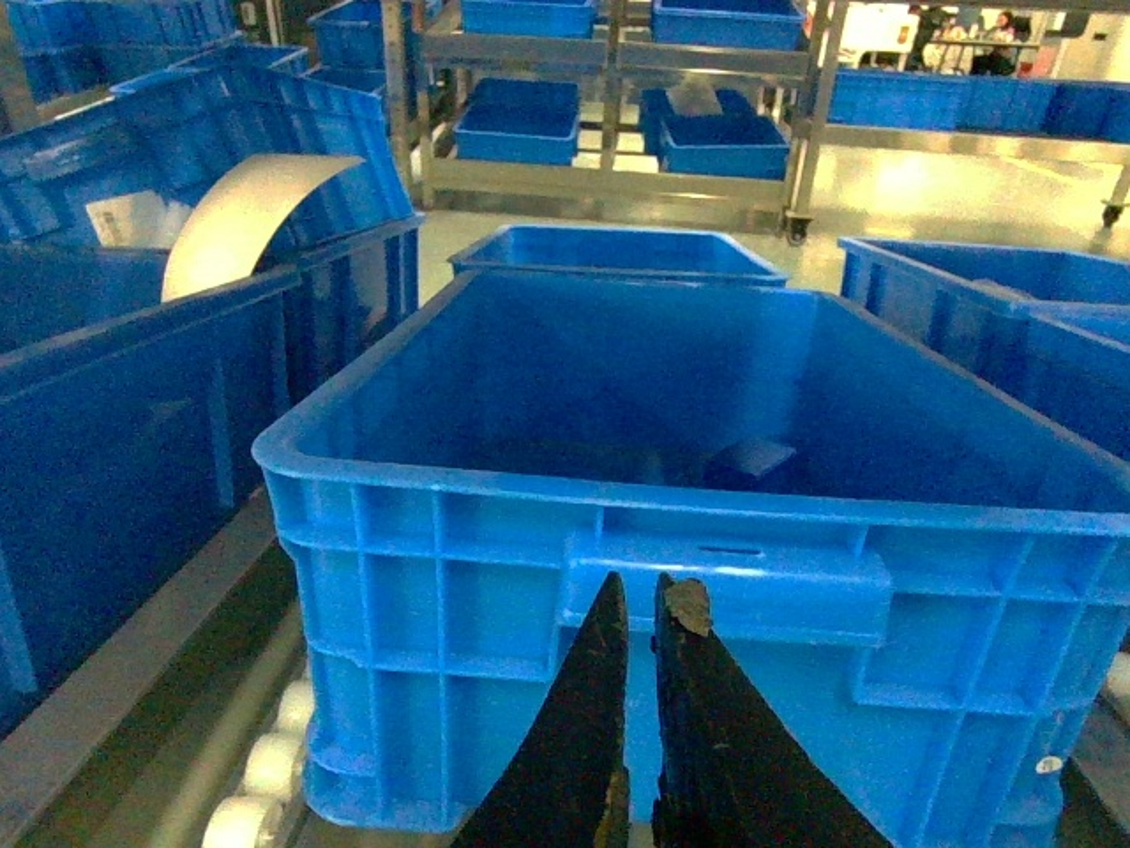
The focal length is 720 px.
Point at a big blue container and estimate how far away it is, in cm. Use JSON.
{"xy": [648, 255], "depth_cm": 101.4}
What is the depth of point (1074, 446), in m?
0.284
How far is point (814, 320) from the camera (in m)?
0.602
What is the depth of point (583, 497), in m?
0.215
